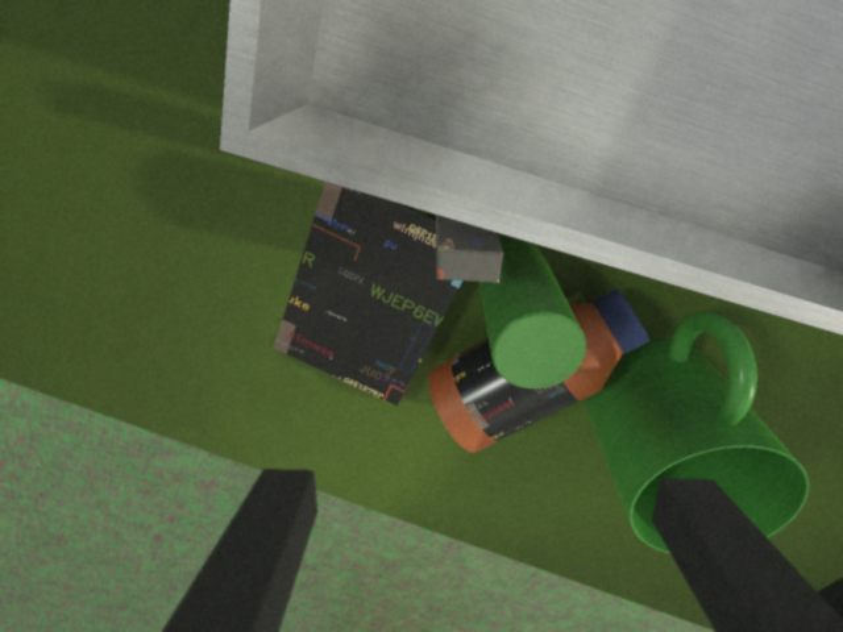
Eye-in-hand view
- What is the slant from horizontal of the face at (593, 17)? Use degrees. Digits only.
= 0
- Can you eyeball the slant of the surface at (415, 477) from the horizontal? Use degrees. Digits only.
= 0
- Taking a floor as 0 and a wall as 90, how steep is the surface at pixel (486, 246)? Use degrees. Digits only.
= 88
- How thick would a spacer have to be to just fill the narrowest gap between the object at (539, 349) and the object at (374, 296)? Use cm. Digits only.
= 0.5
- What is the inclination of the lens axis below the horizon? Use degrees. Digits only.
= 60
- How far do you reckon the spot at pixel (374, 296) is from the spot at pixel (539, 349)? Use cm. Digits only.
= 10.3
